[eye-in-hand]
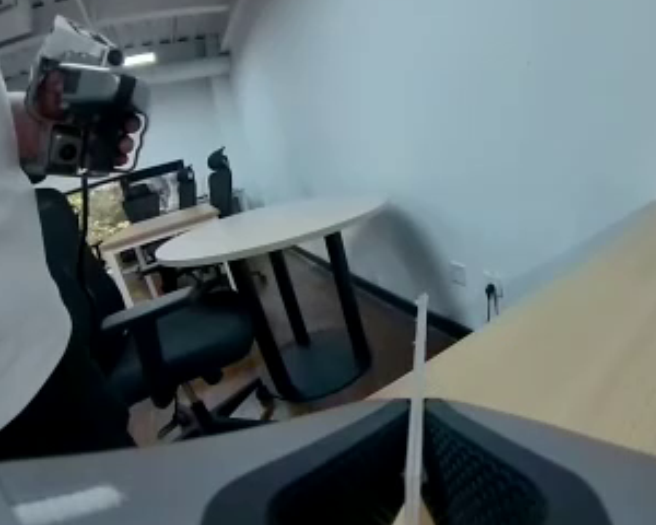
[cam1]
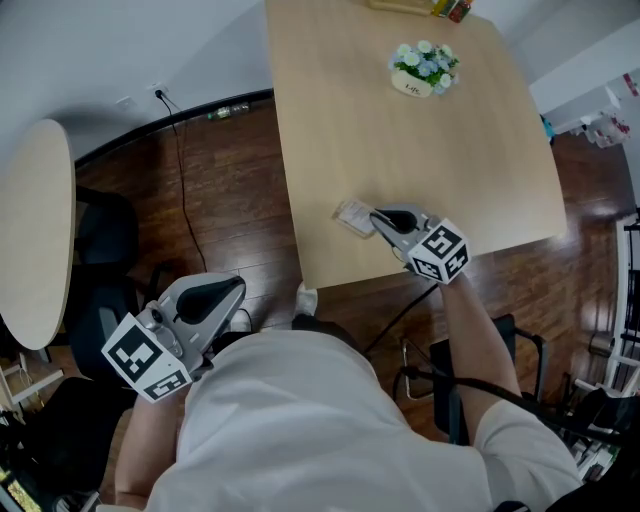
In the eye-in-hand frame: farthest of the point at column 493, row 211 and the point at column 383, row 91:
point at column 383, row 91
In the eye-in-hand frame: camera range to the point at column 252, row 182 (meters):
4.7
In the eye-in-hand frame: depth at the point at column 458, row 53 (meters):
0.9
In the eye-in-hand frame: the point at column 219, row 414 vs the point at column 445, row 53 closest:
point at column 445, row 53
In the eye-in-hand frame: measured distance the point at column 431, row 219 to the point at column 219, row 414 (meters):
1.2
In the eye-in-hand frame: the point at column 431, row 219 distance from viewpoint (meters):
1.4
